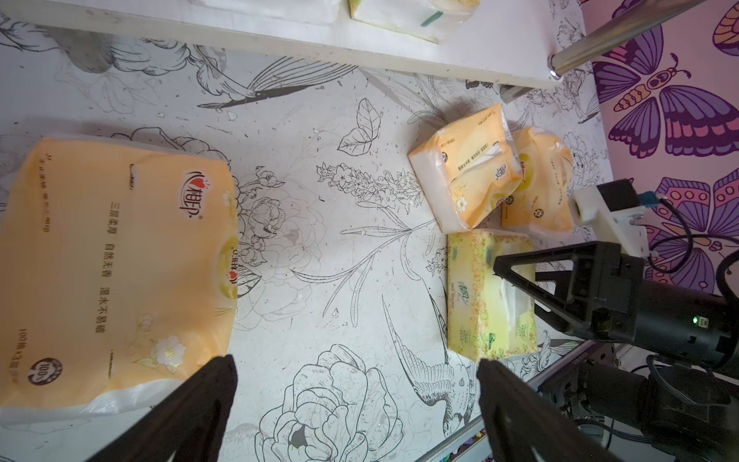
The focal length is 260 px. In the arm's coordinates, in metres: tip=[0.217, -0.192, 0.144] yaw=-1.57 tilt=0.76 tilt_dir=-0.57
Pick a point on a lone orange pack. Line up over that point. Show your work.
Lone orange pack: at (116, 272)
Where the gripper would land: (282, 315)
Gap right in the picture: about -0.096 m
Gap up in the picture: about 0.035 m
Picture right, in the arm's axes = (cos(yaw), sin(yaw)) = (cos(-1.57), sin(-1.57)) = (0.001, -1.000)
Picture up, in the arm's axes = (-sin(yaw), cos(yaw)) = (1.000, 0.001)
Move = gap right * picture right + gap up * picture up = -0.096 * (0.001, -1.000) + 0.035 * (1.000, 0.001) = (0.035, 0.096) m
Goal = tip + move = (0.217, -0.192) + (0.035, 0.096) = (0.252, -0.096) m
Length of the move = sqrt(0.035^2 + 0.096^2) = 0.102 m
Lined up before the move (within 0.02 m)? 0.102 >= 0.02, so no
